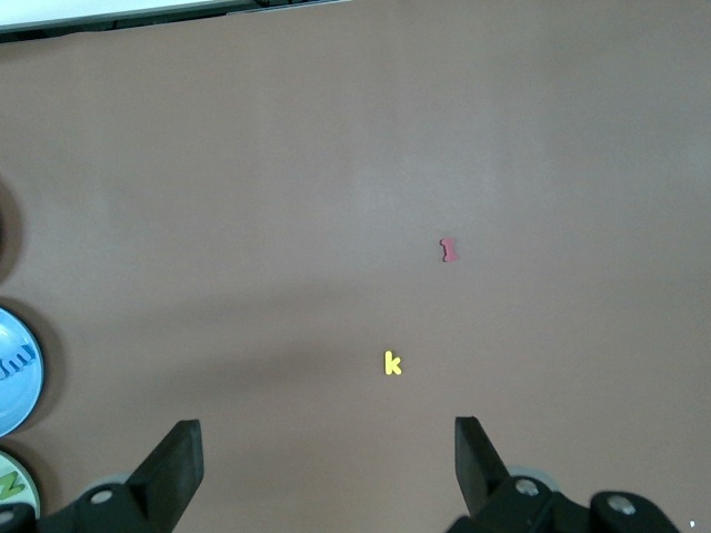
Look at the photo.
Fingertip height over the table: 43 centimetres
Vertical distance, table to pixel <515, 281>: 0 centimetres
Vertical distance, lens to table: 59 centimetres
